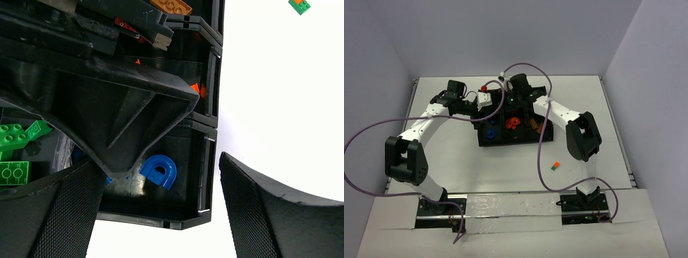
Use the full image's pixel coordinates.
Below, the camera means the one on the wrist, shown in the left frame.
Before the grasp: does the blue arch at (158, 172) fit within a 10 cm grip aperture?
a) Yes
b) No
a)
